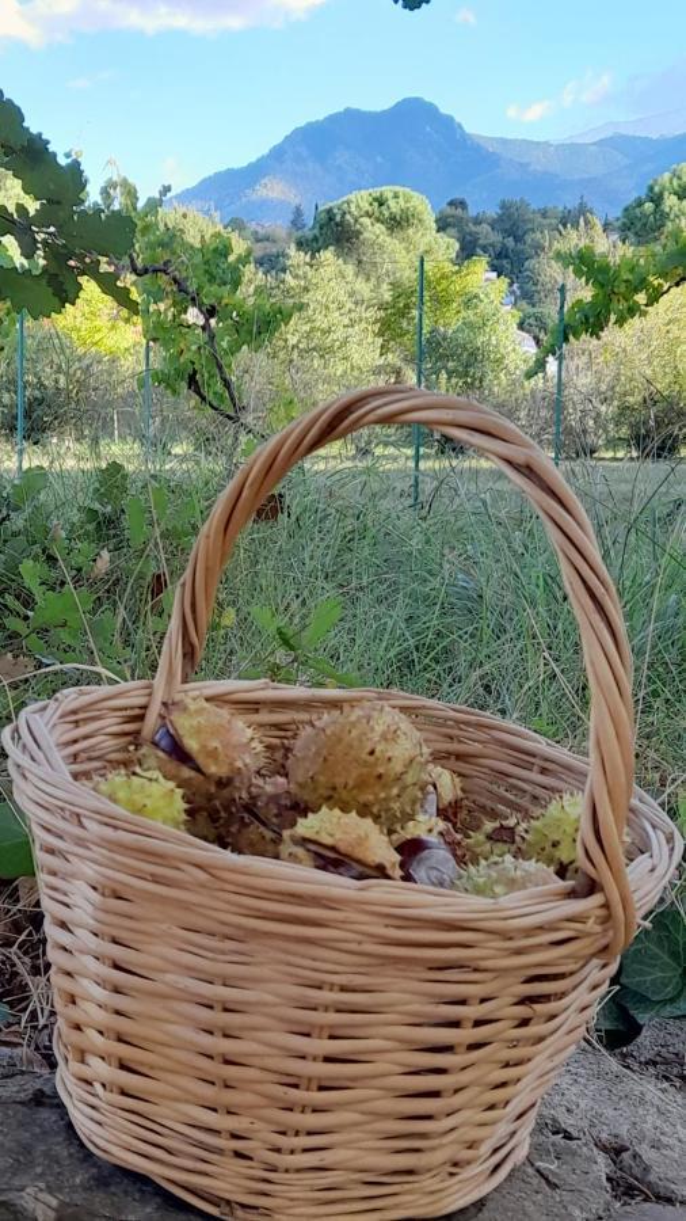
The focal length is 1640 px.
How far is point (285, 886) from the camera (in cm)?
64.1
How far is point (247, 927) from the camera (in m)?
0.65
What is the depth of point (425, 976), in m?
0.65
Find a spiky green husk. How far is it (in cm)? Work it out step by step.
Position in the image: (362, 764)
Edges: (292, 753), (427, 775)
Size in the image = √((427 − 292)² + (775 − 753)²) = 137 px
Real size ≈ 6.1 cm
Depth = focal length × real size / size in the image = 1640 × 6.1 / 137 = 73.0 cm
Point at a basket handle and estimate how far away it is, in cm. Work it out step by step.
Position in the image: (567, 550)
Edges: (266, 444), (632, 741)
Size in the image = √((632 − 266)² + (741 − 444)²) = 471 px
Real size ≈ 19.5 cm
Depth = focal length × real size / size in the image = 1640 × 19.5 / 471 = 67.9 cm
